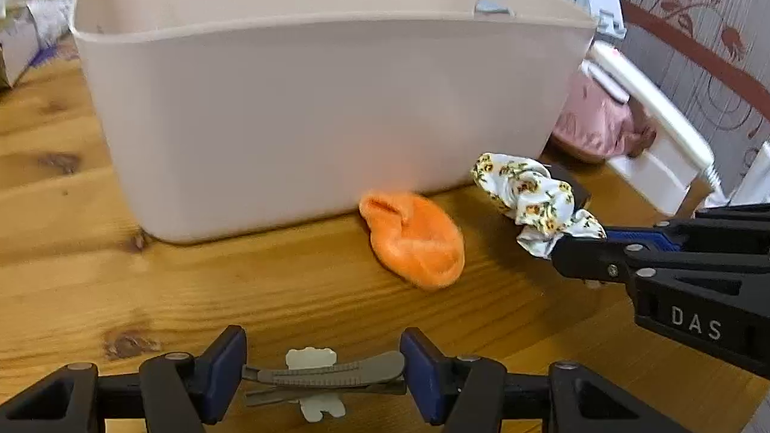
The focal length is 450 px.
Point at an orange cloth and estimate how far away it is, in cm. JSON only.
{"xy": [415, 239], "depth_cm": 21.7}
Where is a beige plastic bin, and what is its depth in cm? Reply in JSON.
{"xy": [265, 85], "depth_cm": 16.4}
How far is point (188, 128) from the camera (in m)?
0.17
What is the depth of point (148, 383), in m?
0.09
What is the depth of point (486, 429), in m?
0.07
